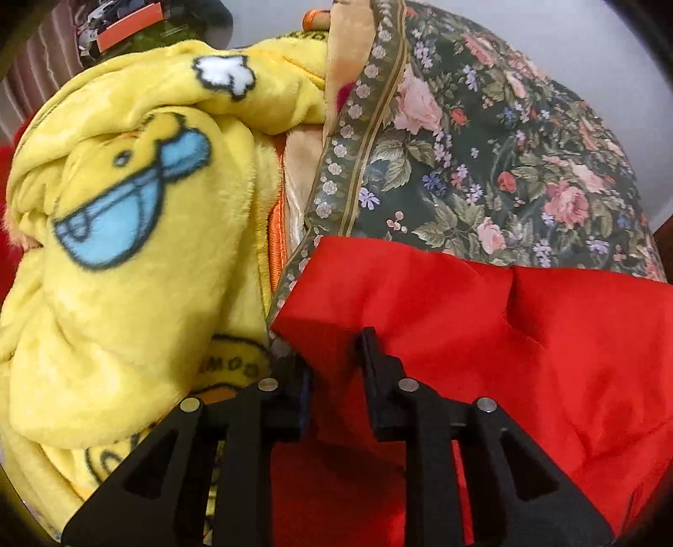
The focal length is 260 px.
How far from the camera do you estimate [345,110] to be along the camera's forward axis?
17.3cm

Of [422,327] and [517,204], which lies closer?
[422,327]

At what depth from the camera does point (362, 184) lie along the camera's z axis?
7.52 inches

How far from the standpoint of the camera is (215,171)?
9.2 cm

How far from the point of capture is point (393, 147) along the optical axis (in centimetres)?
19.2

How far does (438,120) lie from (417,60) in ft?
0.189

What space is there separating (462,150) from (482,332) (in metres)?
0.175

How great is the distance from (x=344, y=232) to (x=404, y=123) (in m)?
0.104

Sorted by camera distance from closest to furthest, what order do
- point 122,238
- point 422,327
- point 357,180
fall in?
point 122,238, point 422,327, point 357,180

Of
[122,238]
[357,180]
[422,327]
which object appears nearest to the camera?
[122,238]

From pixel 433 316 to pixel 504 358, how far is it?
4.7cm

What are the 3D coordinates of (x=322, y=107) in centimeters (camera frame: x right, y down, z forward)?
(-1.1, -12.9, 17.4)

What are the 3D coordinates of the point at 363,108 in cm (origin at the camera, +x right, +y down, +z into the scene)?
(2.1, -12.6, 17.2)

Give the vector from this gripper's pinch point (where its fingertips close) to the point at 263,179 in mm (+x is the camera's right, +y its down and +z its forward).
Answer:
(-45, -91, 16)

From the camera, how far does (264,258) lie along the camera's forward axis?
14.4 cm

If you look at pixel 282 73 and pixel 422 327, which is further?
pixel 282 73

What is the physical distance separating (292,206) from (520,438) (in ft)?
0.576

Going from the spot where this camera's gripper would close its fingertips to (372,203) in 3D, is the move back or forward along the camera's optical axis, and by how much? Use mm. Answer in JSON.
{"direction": "forward", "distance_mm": 61}

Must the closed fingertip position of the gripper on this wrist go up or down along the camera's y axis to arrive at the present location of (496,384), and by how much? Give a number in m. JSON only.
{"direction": "down", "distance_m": 0.020}

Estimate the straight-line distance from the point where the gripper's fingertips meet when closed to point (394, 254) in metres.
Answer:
0.054

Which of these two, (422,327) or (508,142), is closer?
(422,327)

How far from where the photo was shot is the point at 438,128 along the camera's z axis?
186 millimetres

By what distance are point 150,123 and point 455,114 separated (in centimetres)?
23.6

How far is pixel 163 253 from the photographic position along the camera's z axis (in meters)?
0.075

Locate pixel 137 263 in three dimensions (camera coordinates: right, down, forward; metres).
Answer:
(-0.068, -0.003, 0.069)

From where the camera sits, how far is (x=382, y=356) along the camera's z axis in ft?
0.302

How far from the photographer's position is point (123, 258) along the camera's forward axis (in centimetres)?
6.6
